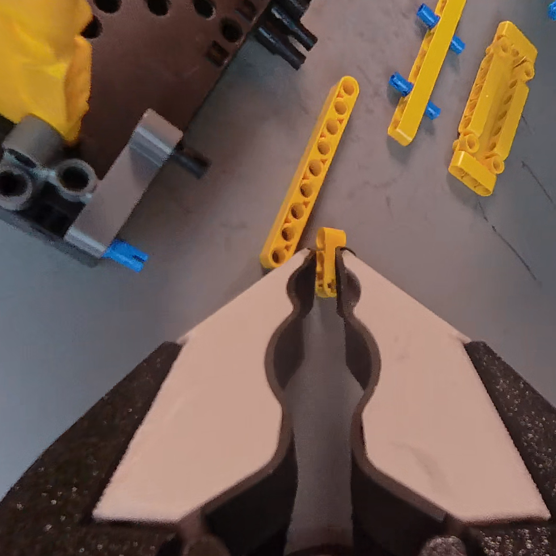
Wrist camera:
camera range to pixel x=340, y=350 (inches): 6.3
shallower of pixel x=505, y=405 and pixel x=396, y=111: pixel x=505, y=405
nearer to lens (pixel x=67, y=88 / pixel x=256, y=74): pixel x=67, y=88
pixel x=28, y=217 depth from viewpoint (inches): 4.1
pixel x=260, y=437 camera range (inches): 3.0
